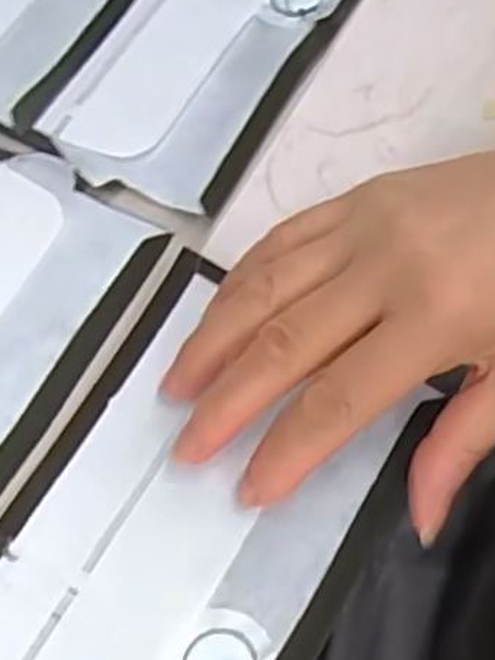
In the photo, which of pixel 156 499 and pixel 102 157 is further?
pixel 102 157

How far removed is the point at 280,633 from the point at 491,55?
246 millimetres

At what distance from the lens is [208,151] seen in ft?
1.053

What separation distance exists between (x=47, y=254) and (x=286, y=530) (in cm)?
13.3

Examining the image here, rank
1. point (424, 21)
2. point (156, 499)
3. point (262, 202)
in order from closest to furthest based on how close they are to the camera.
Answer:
point (156, 499)
point (262, 202)
point (424, 21)

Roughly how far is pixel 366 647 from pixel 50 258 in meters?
0.259

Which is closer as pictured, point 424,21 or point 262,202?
point 262,202

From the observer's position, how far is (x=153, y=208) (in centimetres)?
31.3

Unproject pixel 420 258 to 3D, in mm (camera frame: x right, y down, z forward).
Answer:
(50, -20, 238)

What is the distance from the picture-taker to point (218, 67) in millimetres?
340

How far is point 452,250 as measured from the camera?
239mm

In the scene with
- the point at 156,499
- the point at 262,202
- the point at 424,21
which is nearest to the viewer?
the point at 156,499

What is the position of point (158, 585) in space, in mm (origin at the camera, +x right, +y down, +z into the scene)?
(-28, 80, 249)

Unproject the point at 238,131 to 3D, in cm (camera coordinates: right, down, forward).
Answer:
(-0.3, -7.6, 32.4)

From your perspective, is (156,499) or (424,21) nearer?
(156,499)

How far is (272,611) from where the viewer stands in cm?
24.5

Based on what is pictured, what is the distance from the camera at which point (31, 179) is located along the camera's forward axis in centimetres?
31.8

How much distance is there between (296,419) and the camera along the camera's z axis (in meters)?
0.242

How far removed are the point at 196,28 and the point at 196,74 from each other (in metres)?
0.027

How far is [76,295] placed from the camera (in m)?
0.294

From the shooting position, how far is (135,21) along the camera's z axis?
35.3 cm

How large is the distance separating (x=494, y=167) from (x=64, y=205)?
154 millimetres

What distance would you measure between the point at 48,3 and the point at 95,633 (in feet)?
0.844
